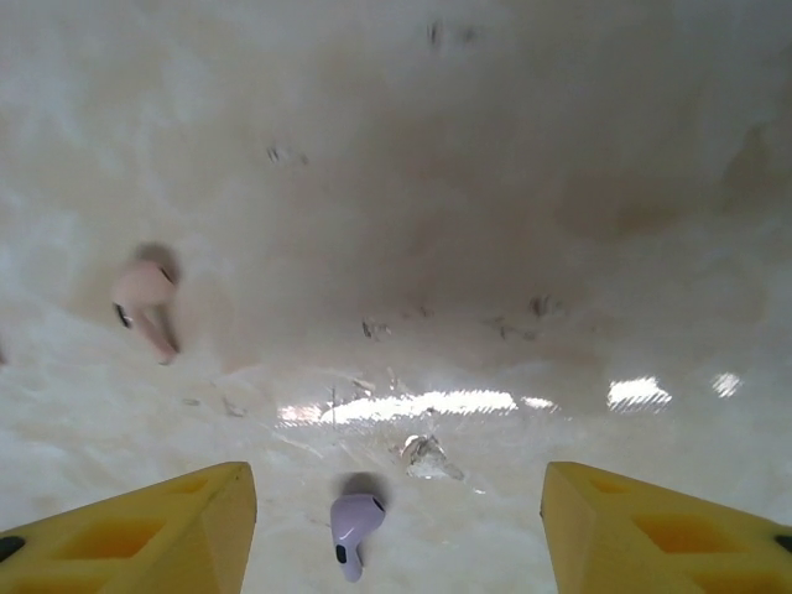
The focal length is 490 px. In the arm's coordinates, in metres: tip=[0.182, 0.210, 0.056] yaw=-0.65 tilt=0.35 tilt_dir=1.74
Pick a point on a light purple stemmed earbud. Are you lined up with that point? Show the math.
Light purple stemmed earbud: pixel (353, 526)
Going straight down, the gripper lands at: (440, 392)
Error right in the picture ≈ -0.023 m
Error up in the picture ≈ -0.040 m
Picture right, in the arm's axes = (cos(yaw), sin(yaw)) = (cos(-0.65), sin(-0.65)) = (0.796, -0.605)
Picture up, in the arm's axes = (-sin(yaw), cos(yaw)) = (0.605, 0.796)
Move = error right × picture right + error up × picture up = -0.023 × (0.796, -0.605) + (-0.040) × (0.605, 0.796) = (-0.043, -0.018) m
New position = tip + move = (0.182, 0.210) + (-0.043, -0.018) = (0.139, 0.192) m
Distance to move = √((-0.043)² + (-0.018)²) = 0.047 m
Lined up (within 0.02 m)? 0.047 ≥ 0.02, so no
